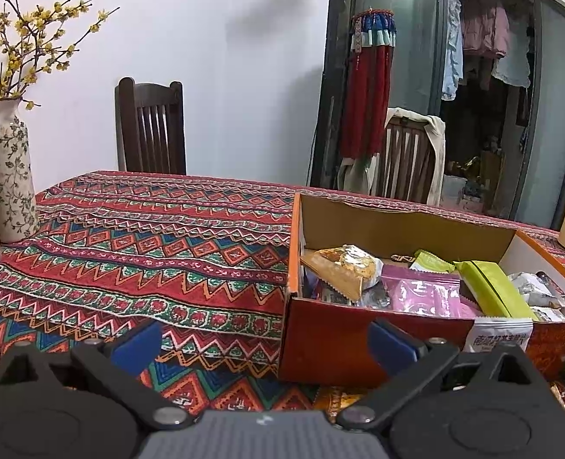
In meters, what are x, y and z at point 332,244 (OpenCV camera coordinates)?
(0.062, 0.018, 0.399)

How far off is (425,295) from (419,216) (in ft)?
0.56

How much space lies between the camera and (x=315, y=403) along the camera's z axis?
185 millimetres

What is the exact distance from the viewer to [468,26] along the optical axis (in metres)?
2.17

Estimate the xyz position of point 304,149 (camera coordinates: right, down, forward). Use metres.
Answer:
(0.135, -0.480, 1.892)

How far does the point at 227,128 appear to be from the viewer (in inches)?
71.56

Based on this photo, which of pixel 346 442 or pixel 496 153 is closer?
pixel 346 442

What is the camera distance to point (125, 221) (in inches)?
16.69

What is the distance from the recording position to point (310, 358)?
0.614 feet

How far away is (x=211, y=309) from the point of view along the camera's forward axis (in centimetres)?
27.0

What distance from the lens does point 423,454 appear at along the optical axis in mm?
43

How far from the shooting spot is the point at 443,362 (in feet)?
0.26

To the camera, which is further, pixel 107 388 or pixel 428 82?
pixel 428 82

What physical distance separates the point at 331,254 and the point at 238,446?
0.750 feet

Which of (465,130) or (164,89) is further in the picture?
(465,130)

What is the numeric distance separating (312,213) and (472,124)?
12.394ft

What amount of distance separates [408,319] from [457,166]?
12.822 feet

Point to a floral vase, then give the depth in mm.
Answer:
(8, 170), 291 mm
